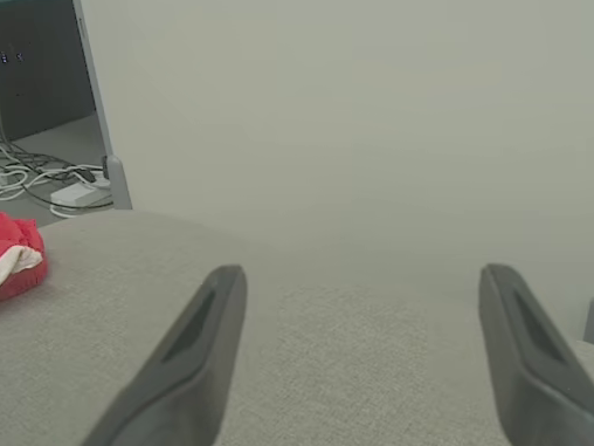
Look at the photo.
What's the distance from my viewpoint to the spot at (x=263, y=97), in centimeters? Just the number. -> 90.9
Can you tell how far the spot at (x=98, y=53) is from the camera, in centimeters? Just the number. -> 112.9
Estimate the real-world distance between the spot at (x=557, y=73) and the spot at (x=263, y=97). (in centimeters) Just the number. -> 45.0
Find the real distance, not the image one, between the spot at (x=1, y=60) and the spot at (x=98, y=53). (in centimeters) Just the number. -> 126.6
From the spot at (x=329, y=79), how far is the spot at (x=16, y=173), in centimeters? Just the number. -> 141.6
